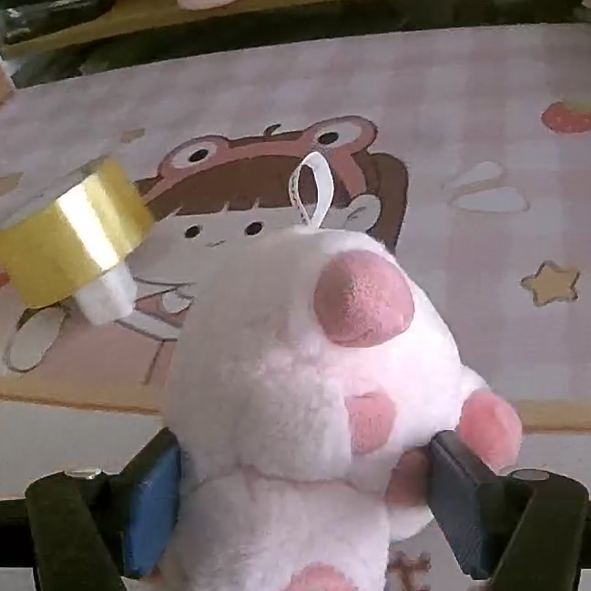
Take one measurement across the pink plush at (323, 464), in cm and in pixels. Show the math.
True size ≈ 6.1 cm
Endpoints: (178, 333), (406, 539)
Size in pixels = sqrt((406 - 178)^2 + (539 - 333)^2) = 307 px
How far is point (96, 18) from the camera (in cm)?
62.8
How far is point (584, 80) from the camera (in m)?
0.388
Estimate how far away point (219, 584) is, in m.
0.112
